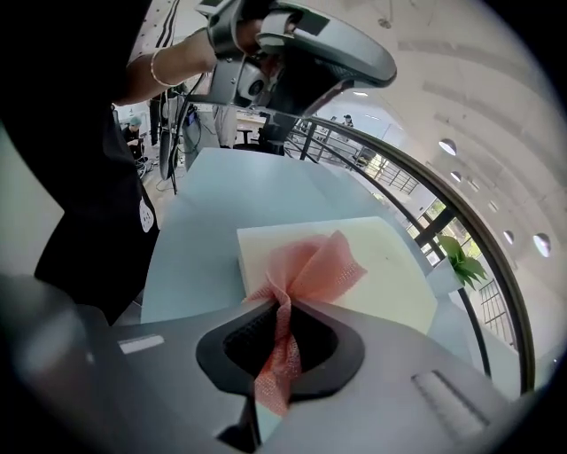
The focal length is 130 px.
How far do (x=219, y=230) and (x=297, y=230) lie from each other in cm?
13.9

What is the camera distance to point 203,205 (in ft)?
0.83

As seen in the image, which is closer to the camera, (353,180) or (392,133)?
(353,180)

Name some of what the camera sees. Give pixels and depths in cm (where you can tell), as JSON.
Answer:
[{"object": "pink mesh cloth", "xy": [311, 266]}, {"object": "pale cream flat board", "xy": [381, 270], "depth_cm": 17.4}]

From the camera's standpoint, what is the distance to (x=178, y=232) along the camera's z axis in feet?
0.64

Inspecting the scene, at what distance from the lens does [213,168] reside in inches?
14.43

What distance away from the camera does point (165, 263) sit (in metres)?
0.16

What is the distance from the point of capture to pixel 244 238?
5.82 inches

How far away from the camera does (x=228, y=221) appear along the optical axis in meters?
0.24

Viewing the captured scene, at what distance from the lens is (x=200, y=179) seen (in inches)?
12.25

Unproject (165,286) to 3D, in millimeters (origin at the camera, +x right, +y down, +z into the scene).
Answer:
(-154, 76, 136)

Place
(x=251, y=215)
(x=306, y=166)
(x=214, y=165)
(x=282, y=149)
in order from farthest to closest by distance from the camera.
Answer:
(x=282, y=149) > (x=306, y=166) > (x=214, y=165) > (x=251, y=215)

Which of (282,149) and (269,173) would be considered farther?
(282,149)

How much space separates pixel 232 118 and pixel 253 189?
4.014 feet

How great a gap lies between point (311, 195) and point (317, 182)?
129 millimetres

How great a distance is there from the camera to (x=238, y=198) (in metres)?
0.30

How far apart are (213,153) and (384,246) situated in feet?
1.95

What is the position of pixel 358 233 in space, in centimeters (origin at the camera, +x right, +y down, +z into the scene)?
(13.5, 0.7, 21.8)
